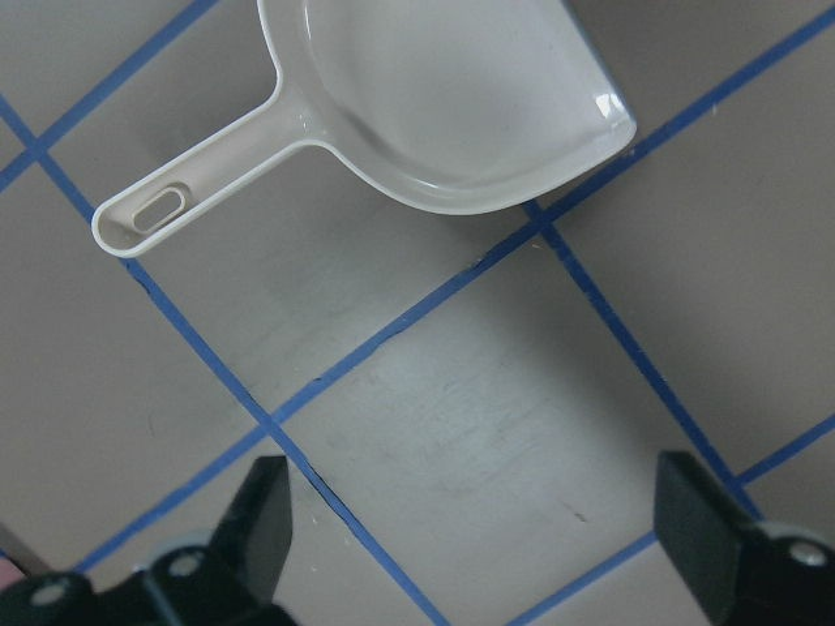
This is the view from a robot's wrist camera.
Q: Jaw opening for the dustpan handle near x=175, y=194 (centimetres)? Round it. Return JSON.
A: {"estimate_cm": 3}
Q: longest dimension the dustpan handle near x=175, y=194
Report lengths in centimetres. Round it. Return JSON.
A: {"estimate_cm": 13}
Q: What depth does the camera see the dustpan handle near x=175, y=194 at (centimetres)? Round it. Return JSON.
A: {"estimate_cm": 34}
